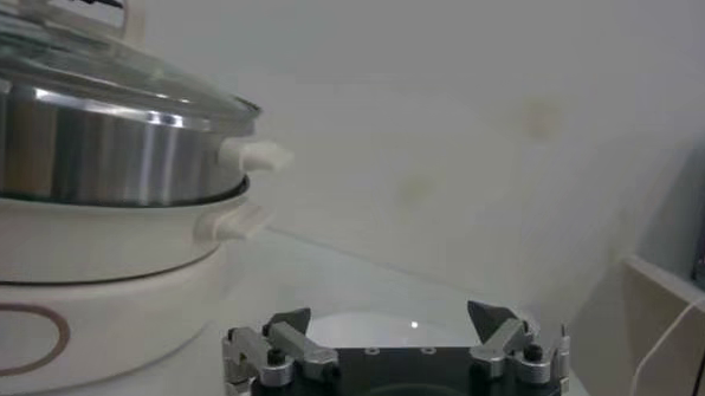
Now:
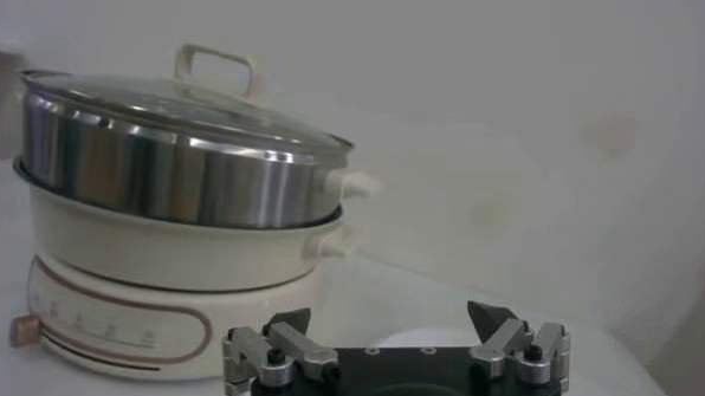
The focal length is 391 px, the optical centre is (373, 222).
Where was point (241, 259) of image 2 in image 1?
[109, 243]
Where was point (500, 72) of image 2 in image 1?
[432, 45]
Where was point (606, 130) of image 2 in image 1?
[531, 112]
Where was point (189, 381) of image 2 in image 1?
[47, 390]
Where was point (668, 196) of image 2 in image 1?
[584, 181]
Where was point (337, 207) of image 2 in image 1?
[242, 181]
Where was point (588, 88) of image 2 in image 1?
[517, 68]
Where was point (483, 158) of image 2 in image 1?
[411, 135]
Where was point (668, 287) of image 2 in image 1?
[579, 267]
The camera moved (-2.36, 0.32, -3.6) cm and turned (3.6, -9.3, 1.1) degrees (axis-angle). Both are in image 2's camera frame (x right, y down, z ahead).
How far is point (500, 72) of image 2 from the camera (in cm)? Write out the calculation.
In image 1: (432, 45)
Lens distortion: small
Corrected for the turn = (432, 45) rotated by (-3.6, 9.3, -1.1) degrees = (493, 66)
Disparity in x = 493 − 500 = -7 px, too small to triangulate
Depth ≈ 64.9 cm
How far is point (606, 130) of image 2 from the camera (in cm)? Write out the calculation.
In image 1: (531, 112)
Lens distortion: small
Corrected for the turn = (531, 112) rotated by (-3.6, 9.3, -1.1) degrees = (605, 126)
Disparity in y = 126 − 130 = -4 px, too small to triangulate
Depth ≈ 63.3 cm
